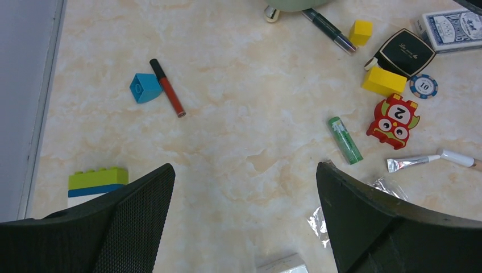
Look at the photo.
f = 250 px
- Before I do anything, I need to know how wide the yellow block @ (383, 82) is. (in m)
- 0.033 metres wide.
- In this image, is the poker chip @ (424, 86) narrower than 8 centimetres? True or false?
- True.
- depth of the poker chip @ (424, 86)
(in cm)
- I'd say 36.3 centimetres.
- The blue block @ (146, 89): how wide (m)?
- Roughly 0.041 metres.
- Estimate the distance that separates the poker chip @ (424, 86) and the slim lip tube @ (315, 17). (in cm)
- Just about 19.5 centimetres.
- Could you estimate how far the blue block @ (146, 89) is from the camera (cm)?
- I'd say 34.8 centimetres.
